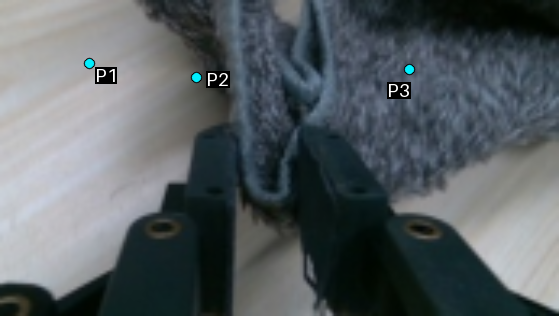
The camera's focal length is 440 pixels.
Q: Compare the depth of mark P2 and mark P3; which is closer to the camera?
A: mark P3
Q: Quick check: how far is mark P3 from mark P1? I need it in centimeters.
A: approximately 11 cm
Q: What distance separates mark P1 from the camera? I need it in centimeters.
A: approximately 15 cm
